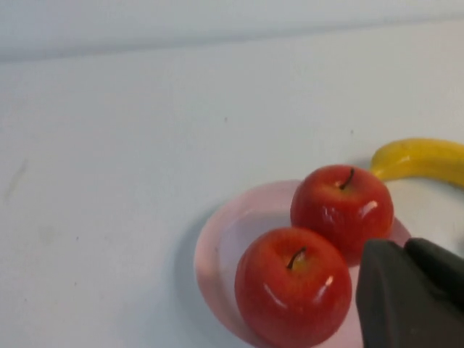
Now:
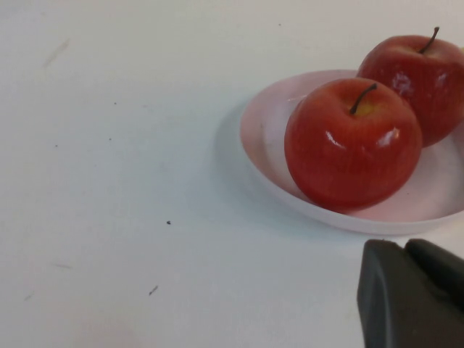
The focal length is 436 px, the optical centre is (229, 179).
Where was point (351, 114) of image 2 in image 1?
[289, 271]
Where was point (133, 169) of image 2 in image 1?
[100, 320]
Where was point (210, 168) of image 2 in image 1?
[173, 308]
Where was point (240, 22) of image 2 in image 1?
[186, 126]
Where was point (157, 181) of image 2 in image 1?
[125, 331]
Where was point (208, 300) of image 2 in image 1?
out of view
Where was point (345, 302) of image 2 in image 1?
out of view
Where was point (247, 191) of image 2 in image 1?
[209, 329]
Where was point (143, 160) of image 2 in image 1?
[109, 308]
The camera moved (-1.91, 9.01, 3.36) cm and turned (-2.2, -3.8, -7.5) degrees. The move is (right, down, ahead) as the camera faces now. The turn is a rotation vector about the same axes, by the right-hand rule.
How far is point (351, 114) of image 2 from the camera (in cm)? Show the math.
Match in image 1: (289, 271)
Lens distortion: small
Without the rotation = (289, 271) rotated by (2.2, 3.8, 7.5) degrees = (307, 263)
Shift in y = 263 − 114 = 149 px
Pixels from centre = 263 − 179 = 84 px
Depth = (focal length × move down − pixels from centre × move ahead) / shift = (436 × 9.01 − 84 × 3.36) / 149 = (3928.36 − 282.24) / 149 = 3646.12 / 149 = 24.5 cm
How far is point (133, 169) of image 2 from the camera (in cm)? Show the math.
Match in image 1: (100, 320)
Lens distortion: small
Without the rotation = (100, 320) rotated by (2.2, 3.8, 7.5) degrees = (116, 284)
Shift in y = 284 − 169 = 115 px
Pixels from centre = 284 − 179 = 105 px
Depth = (focal length × move down − pixels from centre × move ahead) / shift = (436 × 9.01 − 105 × 3.36) / 115 = (3928.36 − 352.8) / 115 = 3575.56 / 115 = 31.1 cm
